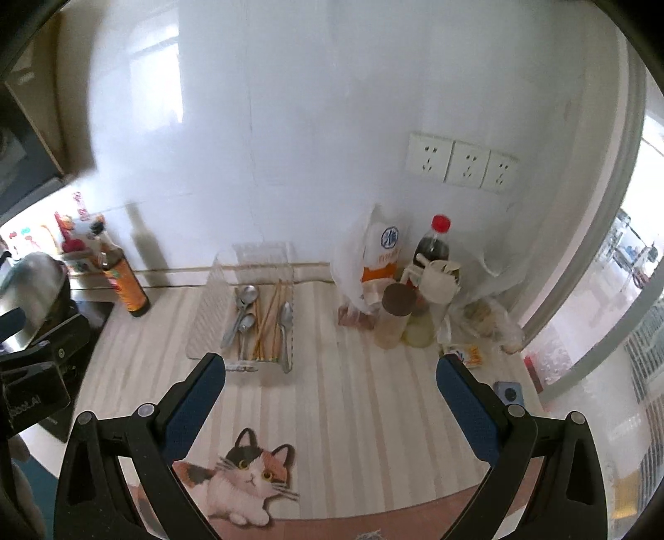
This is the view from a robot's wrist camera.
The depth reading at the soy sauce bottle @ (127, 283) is 40.3 centimeters.
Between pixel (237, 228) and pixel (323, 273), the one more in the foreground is pixel (237, 228).
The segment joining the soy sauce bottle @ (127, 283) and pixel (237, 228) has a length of 26.6 centimeters.
